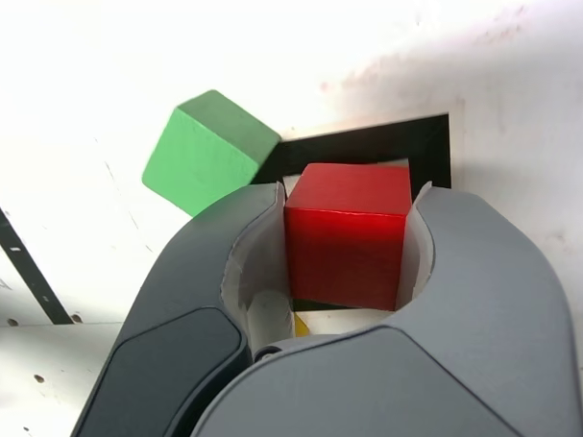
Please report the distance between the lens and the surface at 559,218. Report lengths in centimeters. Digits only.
17.8

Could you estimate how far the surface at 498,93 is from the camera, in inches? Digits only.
6.2

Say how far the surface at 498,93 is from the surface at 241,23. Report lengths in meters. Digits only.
0.113

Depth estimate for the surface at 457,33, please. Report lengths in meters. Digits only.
0.150

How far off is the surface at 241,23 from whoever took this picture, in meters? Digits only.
0.161

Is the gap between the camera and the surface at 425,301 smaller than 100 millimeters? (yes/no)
Yes

